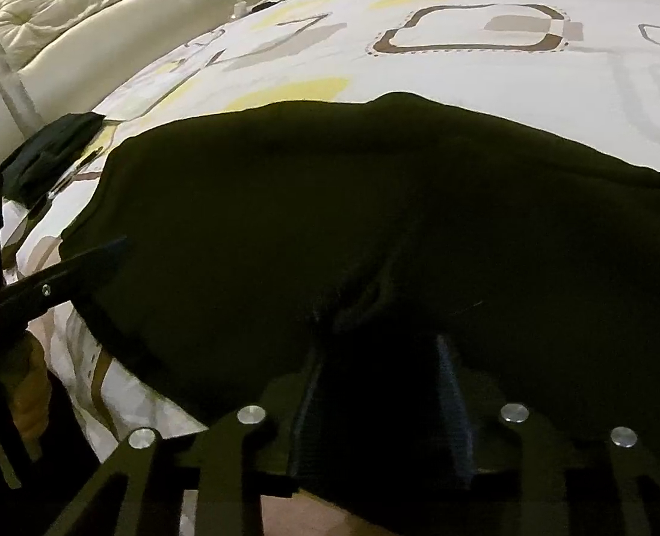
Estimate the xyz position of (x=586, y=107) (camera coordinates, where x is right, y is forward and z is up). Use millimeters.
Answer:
(189, 209, 121)

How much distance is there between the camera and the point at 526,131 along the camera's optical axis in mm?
187

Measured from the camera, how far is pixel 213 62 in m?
0.684

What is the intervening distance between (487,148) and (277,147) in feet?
0.464

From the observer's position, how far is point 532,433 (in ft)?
0.206

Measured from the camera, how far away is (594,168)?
0.157 meters

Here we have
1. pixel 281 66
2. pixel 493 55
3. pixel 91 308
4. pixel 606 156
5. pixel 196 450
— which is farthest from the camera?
pixel 281 66

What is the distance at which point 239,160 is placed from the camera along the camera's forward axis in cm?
25.8

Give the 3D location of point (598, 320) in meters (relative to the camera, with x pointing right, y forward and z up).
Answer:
(0.102, 0.114, -0.022)

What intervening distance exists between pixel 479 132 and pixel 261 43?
2.077 ft

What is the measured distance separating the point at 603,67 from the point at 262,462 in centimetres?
39.7

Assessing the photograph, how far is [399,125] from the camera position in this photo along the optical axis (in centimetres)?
22.2

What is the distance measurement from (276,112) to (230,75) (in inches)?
14.50

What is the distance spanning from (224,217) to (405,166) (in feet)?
0.389

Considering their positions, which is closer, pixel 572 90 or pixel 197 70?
pixel 572 90

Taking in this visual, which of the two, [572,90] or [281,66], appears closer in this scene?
[572,90]

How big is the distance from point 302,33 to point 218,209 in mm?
530

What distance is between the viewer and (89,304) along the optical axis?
0.228m

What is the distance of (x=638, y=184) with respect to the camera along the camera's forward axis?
5.57 inches

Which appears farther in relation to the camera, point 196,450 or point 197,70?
point 197,70

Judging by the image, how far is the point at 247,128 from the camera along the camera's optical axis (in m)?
0.263

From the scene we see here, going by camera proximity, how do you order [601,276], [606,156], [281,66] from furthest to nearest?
1. [281,66]
2. [606,156]
3. [601,276]

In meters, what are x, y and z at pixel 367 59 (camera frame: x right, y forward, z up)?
(0.038, 0.388, 0.247)
